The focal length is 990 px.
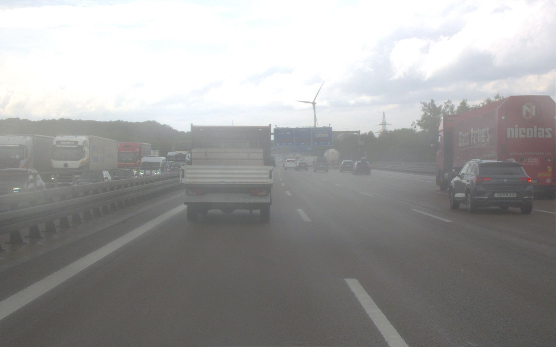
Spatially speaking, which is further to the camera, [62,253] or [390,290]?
[62,253]

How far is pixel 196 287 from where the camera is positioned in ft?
36.8

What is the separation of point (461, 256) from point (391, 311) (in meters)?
5.71

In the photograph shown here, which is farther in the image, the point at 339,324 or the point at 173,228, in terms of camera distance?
the point at 173,228

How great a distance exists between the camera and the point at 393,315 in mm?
9358

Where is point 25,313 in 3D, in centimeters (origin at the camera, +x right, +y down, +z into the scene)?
(-235, 134, 930)

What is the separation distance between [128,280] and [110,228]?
8.21 m

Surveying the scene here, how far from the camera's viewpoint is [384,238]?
18349 mm

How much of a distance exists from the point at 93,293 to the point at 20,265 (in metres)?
2.69

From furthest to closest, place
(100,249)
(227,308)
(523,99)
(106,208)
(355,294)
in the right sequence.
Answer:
(523,99)
(106,208)
(100,249)
(355,294)
(227,308)

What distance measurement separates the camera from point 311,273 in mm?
12877

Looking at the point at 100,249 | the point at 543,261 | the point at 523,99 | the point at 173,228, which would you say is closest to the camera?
the point at 543,261

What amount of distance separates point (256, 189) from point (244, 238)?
284 cm

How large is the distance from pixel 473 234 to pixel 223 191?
6.68m

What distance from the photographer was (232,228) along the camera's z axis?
2086 cm

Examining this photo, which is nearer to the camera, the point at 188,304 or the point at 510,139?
the point at 188,304

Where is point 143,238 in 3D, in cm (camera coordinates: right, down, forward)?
(-242, 125, 1807)

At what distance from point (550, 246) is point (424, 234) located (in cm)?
310

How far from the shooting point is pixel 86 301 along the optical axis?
33.6 feet

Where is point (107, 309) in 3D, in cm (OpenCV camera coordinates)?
(-166, 137, 976)

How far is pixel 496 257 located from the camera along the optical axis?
1514 centimetres

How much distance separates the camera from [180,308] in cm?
984

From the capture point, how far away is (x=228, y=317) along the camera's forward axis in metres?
9.18
